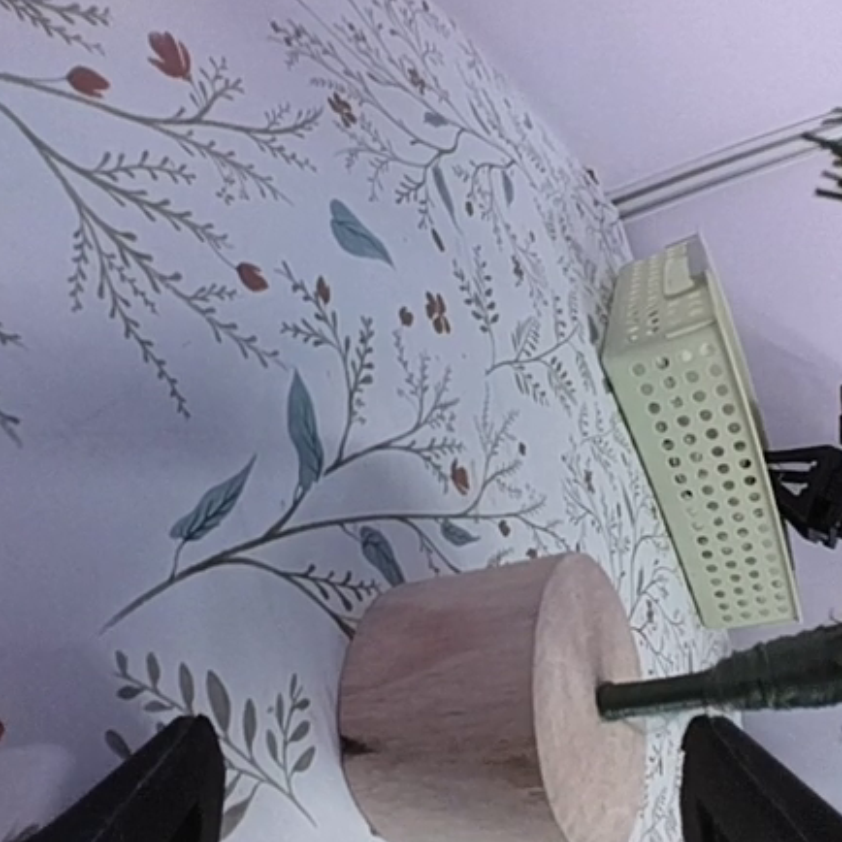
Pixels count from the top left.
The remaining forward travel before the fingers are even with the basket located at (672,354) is 31.2 centimetres.
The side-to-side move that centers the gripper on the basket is 13.8 centimetres right.
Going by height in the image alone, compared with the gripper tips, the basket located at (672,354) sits higher.
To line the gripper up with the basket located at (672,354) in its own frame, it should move 13.8 centimetres right and 4.4 centimetres down.
